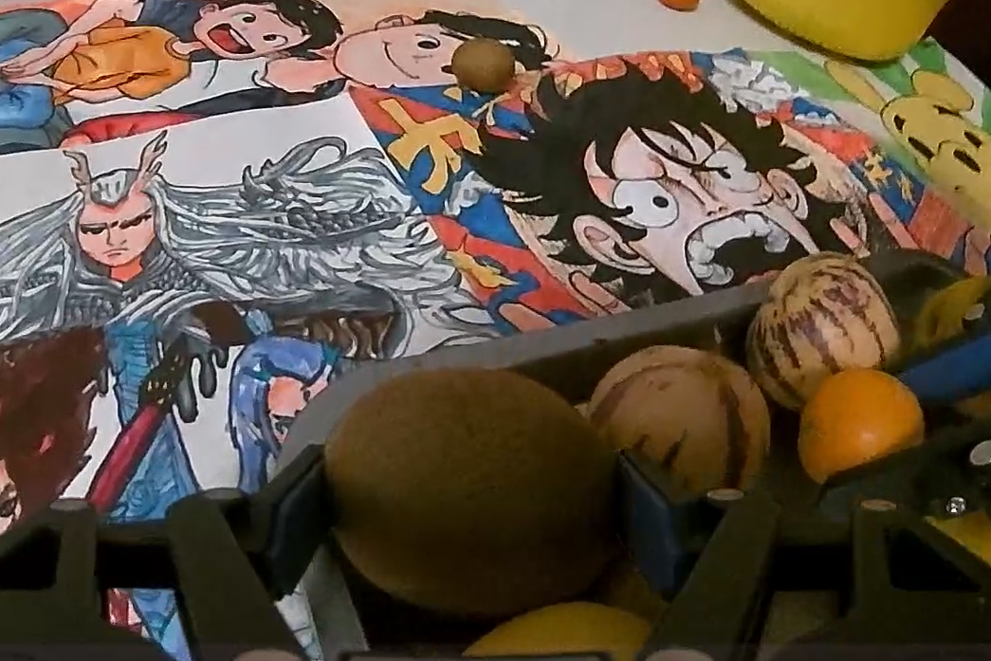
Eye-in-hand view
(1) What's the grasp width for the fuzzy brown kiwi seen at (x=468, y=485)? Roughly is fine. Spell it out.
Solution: Six centimetres
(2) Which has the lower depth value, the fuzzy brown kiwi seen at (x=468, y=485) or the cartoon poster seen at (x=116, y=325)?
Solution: The fuzzy brown kiwi
